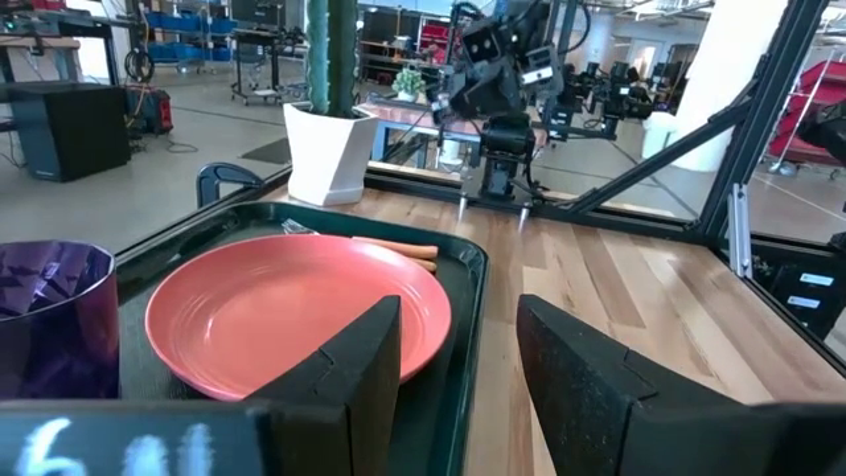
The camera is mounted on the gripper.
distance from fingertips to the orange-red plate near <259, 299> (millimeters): 351
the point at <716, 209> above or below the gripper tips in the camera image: above
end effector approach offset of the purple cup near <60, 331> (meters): 0.083
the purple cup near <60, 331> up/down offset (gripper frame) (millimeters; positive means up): -57
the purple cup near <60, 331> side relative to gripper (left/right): left
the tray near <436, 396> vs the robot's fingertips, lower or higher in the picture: lower
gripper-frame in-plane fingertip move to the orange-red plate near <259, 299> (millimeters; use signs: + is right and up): (-172, -138)
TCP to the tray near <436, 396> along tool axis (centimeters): 17.7
